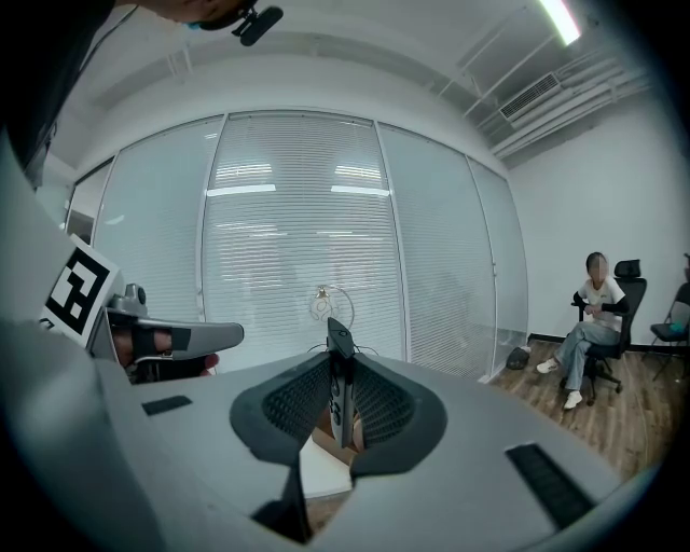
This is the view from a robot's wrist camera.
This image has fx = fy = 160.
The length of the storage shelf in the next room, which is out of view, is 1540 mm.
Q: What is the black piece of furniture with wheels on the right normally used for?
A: Sitting on
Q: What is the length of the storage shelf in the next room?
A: The storage shelf in the next room is 1540 mm long.
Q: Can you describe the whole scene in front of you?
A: Your gripper's dark ribbed fingers are in the foreground, with a black-and-white square marker on a device to the left. Behind them is a row of glass panels with horizontal blinds. On the right, a person in a white top sits near a white wall, on a wood-look floor.
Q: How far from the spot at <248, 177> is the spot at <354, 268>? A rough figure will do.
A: About 80 cm
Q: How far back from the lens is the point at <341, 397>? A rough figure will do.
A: About 10 cm
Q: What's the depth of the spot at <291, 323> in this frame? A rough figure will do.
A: About 78 cm
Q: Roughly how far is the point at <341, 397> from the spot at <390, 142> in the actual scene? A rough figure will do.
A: About 147 cm
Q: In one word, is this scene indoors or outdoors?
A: Indoors
